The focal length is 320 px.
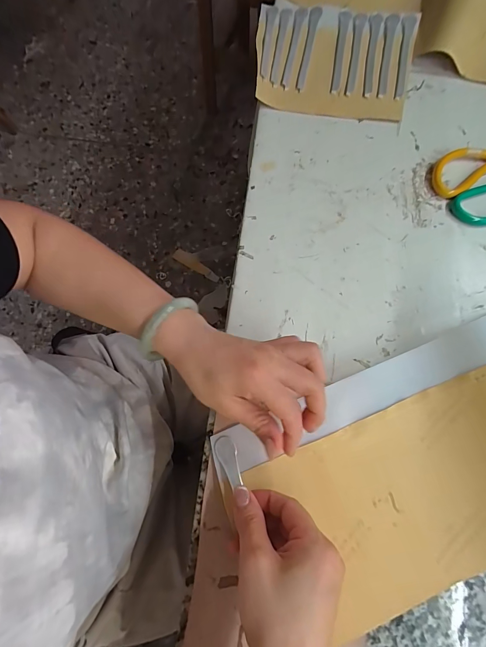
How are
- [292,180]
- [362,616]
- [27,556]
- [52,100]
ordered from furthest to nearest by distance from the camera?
1. [52,100]
2. [292,180]
3. [362,616]
4. [27,556]

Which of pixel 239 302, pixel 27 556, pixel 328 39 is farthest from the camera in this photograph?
pixel 328 39

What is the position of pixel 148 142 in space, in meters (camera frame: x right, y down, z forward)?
(-0.381, -0.732, 1.307)

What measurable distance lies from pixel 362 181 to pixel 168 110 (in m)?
1.265

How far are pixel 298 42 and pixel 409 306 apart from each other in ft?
1.394

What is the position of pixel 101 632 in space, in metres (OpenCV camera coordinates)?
(-0.155, 0.339, 0.353)

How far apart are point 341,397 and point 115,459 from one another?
9.24 inches

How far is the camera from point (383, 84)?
445 millimetres

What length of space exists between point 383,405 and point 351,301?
12.1cm

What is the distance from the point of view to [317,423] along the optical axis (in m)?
0.265

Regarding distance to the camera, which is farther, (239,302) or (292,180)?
(292,180)

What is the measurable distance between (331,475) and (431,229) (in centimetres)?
30.9

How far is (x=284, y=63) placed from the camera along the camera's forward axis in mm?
463

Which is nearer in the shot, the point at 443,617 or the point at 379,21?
the point at 443,617

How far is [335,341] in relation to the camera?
14.02 inches

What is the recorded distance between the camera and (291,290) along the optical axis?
370 millimetres

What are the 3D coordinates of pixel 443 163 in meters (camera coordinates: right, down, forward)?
(0.252, -0.202, 0.407)

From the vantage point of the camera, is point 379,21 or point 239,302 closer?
point 239,302

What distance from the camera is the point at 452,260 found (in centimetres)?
37.7

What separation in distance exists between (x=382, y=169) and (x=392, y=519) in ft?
1.296

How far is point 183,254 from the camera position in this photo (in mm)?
1182

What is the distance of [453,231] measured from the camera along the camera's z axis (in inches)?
15.40

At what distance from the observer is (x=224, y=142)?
1322 mm
